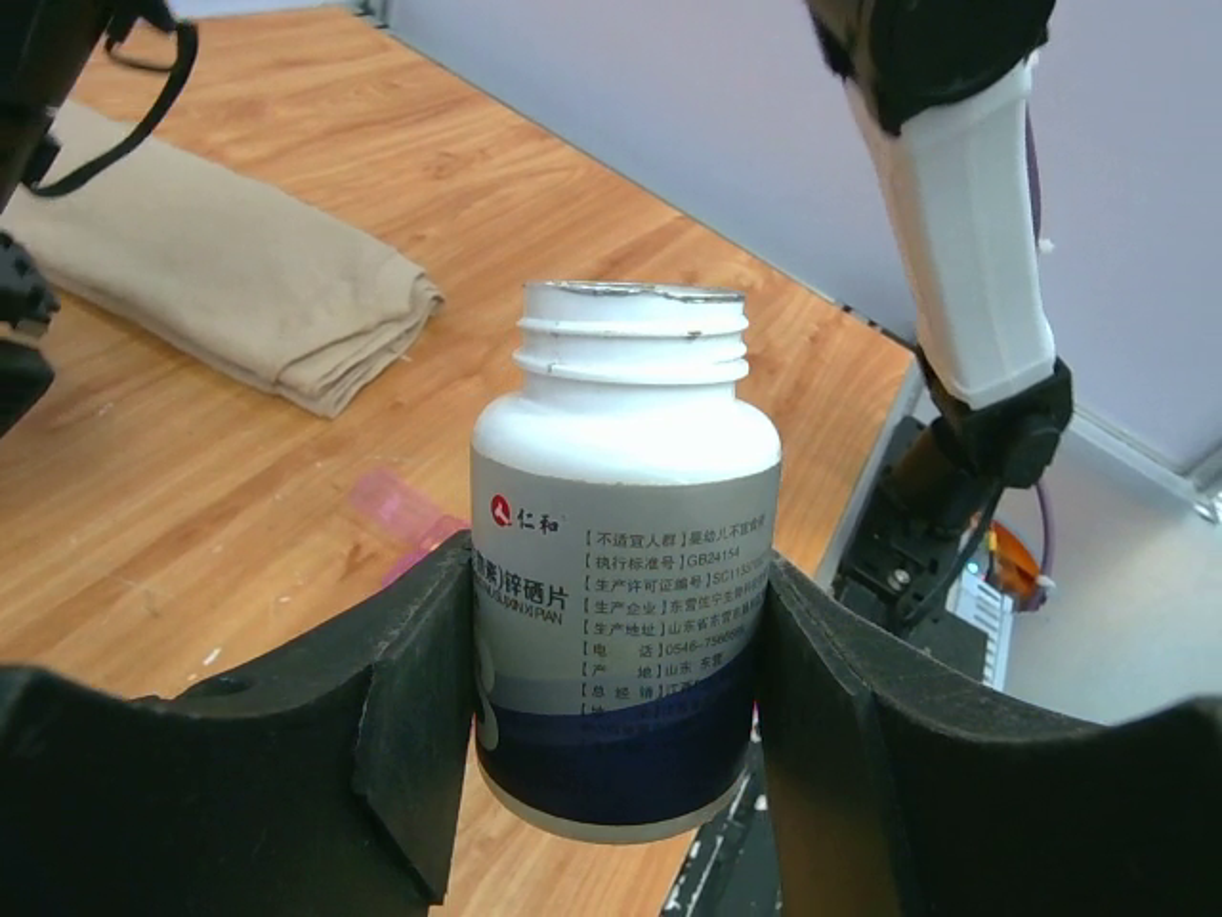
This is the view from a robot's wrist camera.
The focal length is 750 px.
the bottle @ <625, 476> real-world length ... 0.083 meters
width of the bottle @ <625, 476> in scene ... 0.045 meters
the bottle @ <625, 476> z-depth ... 0.099 meters
